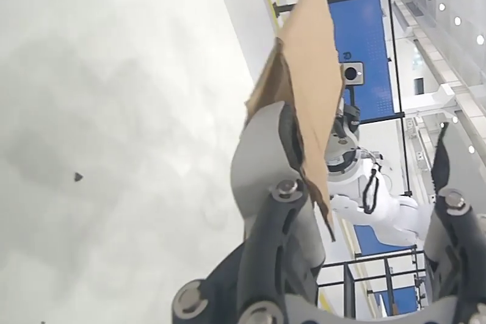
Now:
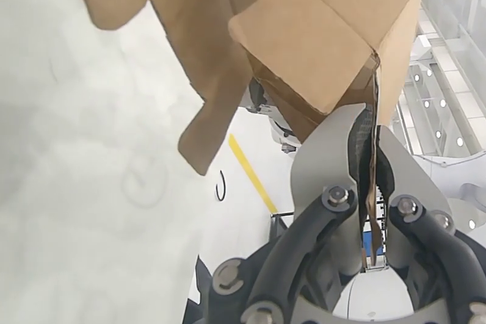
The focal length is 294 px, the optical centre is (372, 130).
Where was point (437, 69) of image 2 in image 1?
[462, 116]
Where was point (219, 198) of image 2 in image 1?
hidden
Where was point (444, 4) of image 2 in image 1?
[464, 53]
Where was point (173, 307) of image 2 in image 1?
out of view
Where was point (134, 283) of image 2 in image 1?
hidden
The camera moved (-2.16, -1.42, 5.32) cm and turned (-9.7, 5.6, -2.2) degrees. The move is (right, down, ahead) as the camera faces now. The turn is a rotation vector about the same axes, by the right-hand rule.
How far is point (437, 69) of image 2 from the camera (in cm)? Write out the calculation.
In image 1: (462, 116)
Lens distortion: small
Corrected for the turn = (462, 116) rotated by (9.7, -5.6, 2.2) degrees = (434, 69)
Disparity in x = 434 − 437 = -3 px, too small to triangulate
Estimated depth ≈ 683.7 cm
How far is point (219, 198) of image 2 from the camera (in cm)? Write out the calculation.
In image 1: hidden, so can't triangulate
Estimated depth ≈ 170.1 cm
